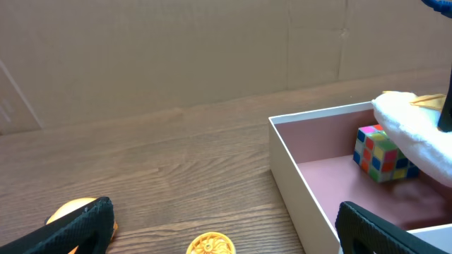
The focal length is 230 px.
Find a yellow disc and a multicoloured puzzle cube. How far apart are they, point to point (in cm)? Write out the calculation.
Yellow disc: pixel (212, 243), depth ~ 23.9 cm
Multicoloured puzzle cube: pixel (378, 157), depth ~ 29.4 cm
Gap in the image plane ~ 22.6 cm
Depth gap = 29.4 - 23.9 = 5.5 cm
Distance = sqrt(gap in the image plane**2 + depth gap**2) = sqrt(22.6**2 + 5.5**2) = 23.3 cm
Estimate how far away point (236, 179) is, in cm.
35.2
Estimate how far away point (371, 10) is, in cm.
54.8
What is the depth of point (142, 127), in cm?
54.0
